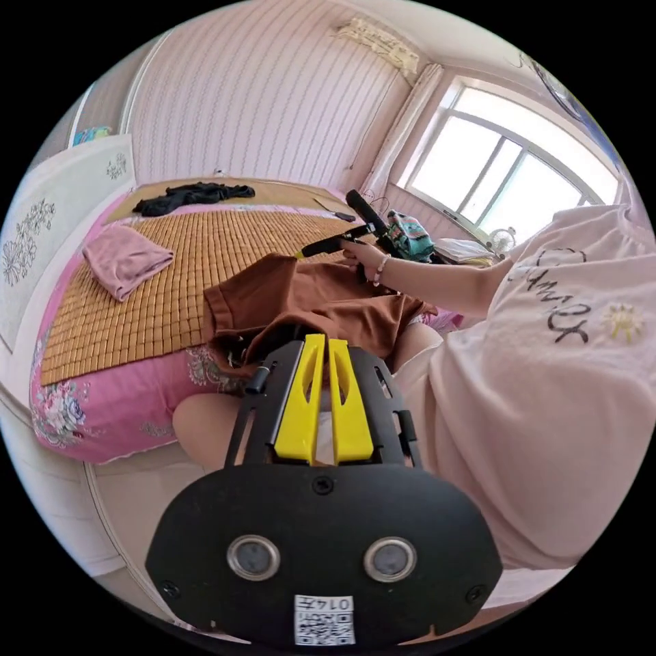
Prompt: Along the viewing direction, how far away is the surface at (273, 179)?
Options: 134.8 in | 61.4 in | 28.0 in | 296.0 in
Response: 61.4 in

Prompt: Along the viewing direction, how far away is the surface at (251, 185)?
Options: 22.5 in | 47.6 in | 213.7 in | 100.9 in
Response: 47.6 in

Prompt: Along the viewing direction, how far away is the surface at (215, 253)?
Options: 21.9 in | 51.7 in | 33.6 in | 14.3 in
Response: 21.9 in

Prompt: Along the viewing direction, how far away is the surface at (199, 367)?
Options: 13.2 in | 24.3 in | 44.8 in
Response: 13.2 in

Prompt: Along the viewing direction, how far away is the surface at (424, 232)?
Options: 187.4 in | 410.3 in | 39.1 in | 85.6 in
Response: 39.1 in

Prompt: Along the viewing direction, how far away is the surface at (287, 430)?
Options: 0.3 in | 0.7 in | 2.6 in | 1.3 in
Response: 2.6 in

